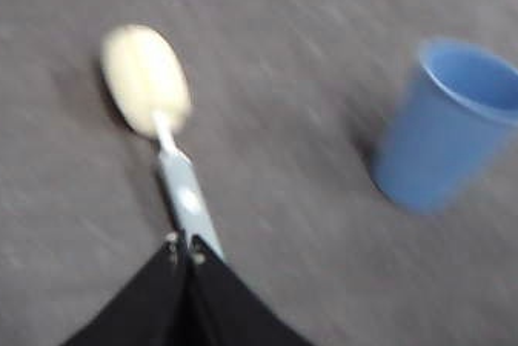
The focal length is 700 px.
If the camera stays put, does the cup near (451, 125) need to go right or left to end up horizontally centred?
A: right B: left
B
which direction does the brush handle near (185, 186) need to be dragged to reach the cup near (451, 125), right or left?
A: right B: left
A
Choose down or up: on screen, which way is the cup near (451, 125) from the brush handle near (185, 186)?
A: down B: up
B
